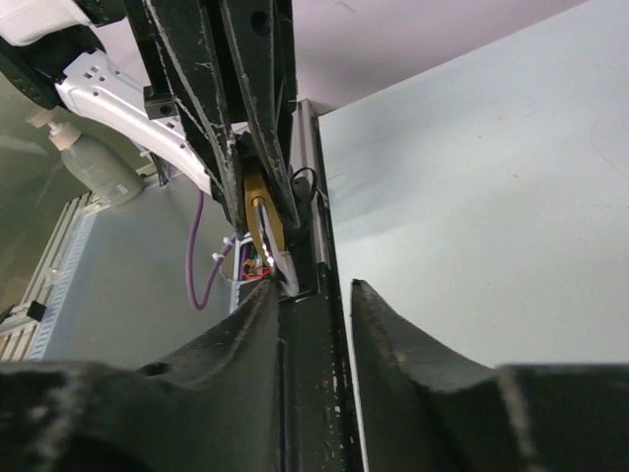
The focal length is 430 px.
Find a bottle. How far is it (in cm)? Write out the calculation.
Position in the image: (99, 168)
Opposite edges: (70, 171), (97, 139)
Apparent size = √((97 − 70)² + (171 − 139)²) = 42 px
Physical size ≈ 7.2 cm
Distance = focal length × physical size / apparent size = 430 × 7.2 / 42 = 73.7 cm
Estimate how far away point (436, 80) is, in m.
0.632
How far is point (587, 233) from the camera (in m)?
0.392
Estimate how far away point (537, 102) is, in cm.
51.6
